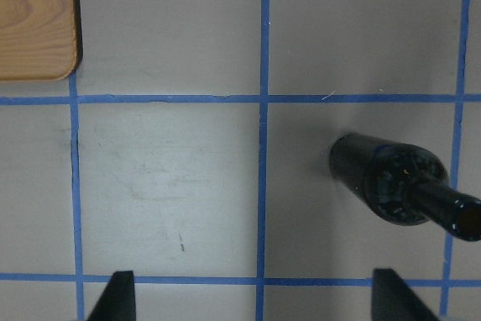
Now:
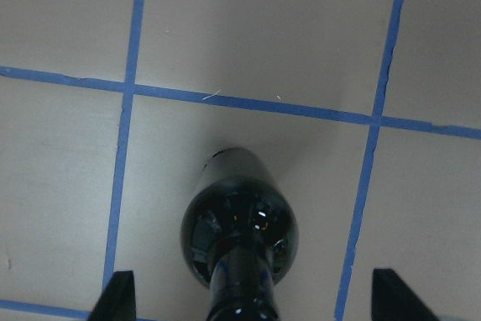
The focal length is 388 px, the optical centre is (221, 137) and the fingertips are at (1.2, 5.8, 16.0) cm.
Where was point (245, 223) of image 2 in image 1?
[415, 171]
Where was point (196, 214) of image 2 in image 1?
[375, 176]
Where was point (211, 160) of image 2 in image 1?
[337, 145]
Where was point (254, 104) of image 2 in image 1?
[363, 98]
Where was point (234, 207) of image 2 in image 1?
[402, 165]
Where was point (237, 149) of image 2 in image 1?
[354, 134]
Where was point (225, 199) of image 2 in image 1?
[392, 162]
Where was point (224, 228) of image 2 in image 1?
[396, 179]
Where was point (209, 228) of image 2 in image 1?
[387, 181]
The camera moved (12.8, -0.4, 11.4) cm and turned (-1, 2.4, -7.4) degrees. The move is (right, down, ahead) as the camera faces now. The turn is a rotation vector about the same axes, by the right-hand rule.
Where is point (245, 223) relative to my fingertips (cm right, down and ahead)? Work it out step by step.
Match in image 1: (415, 171)
Lens distortion: small
With the camera's turn undone = (415, 171) rotated by (1, -2.4, 7.4) degrees = (389, 187)
Parallax in x = 389 - 245 = 144 px
Pixels from centre = 389 - 221 = 168 px
Depth = (focal length · move right - pixels from centre · move ahead) / parallax = (388 · 12.8 - 168 · 11.4) / 144 = (4966.4 - 1915.2) / 144 = 3051.2 / 144 = 21.2 cm
Right of the camera = (x - centre x) · depth / focal length = (245 - 221) · 21.2 / 388 = 1.3 cm
Down from the camera = (y - centre y) · depth / focal length = (223 - 137) · 21.2 / 388 = 4.7 cm
From the fingertips = (right, down, depth) - fingertips = (1.3, 4.7, 21.2) - (1.2, 5.8, 16.0) = (0.1, -1.1, 5.2) cm
Between the fingers? no
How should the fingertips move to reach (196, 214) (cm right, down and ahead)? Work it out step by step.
Match in image 1: (375, 176)
Lens distortion: small
With the camera's turn undone = (375, 176) rotated by (1, -2.4, 7.4) degrees = (351, 187)
Parallax in x = 351 - 196 = 155 px
Pixels from centre = 351 - 221 = 130 px
Depth = (focal length · move right - pixels from centre · move ahead) / parallax = (388 · 12.8 - 130 · 11.4) / 155 = (4966.4 - 1482) / 155 = 3484.4 / 155 = 22.5 cm
Right of the camera = (x - centre x) · depth / focal length = (196 - 221) · 22.5 / 388 = -1.4 cm
Down from the camera = (y - centre y) · depth / focal length = (214 - 137) · 22.5 / 388 = 4.5 cm
From the fingertips = (right, down, depth) - fingertips = (-1.4, 4.5, 22.5) - (1.2, 5.8, 16.0) = (-2.6, -1.3, 6.5) cm
Between the fingers? no
